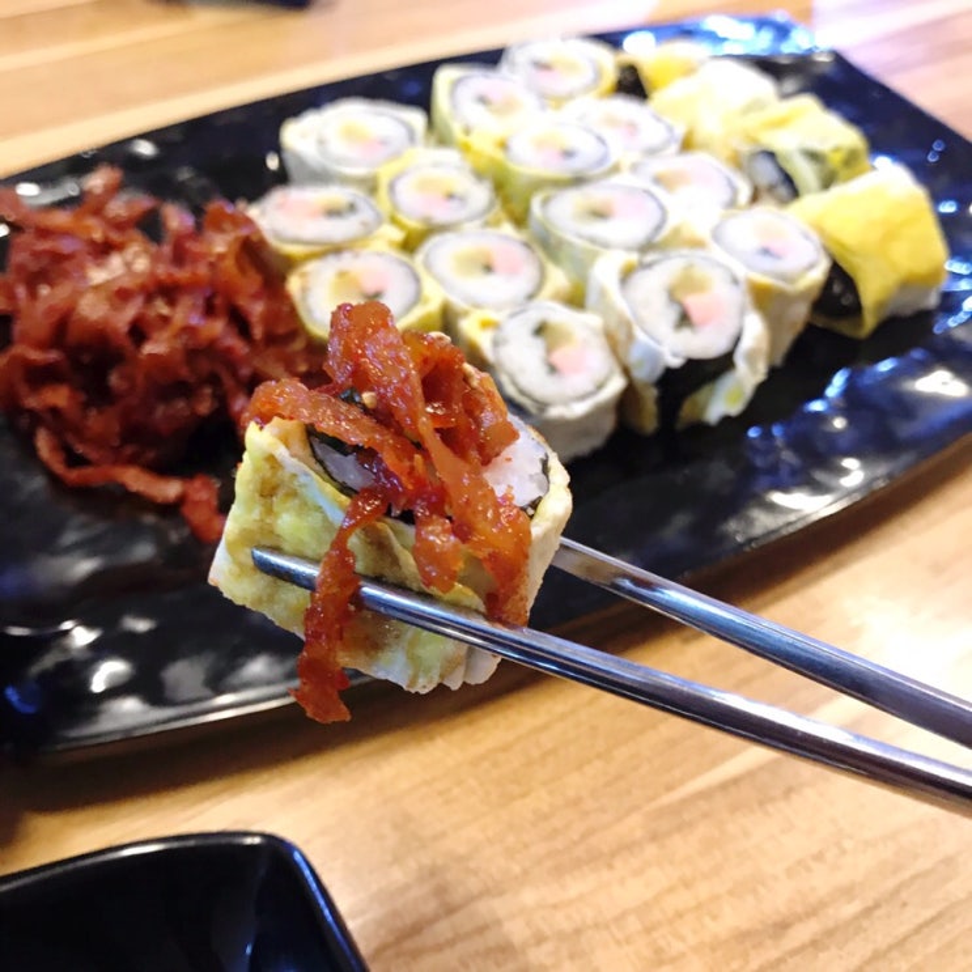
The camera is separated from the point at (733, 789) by 25.5 centimeters.
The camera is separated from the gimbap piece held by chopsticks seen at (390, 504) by 17.9 centimeters.
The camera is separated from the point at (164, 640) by 25.7 centimeters.
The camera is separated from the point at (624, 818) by 25.0 centimeters.
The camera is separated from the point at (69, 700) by 24.5 centimeters.
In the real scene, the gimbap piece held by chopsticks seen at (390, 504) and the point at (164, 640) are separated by 9.4 centimeters, point to point.
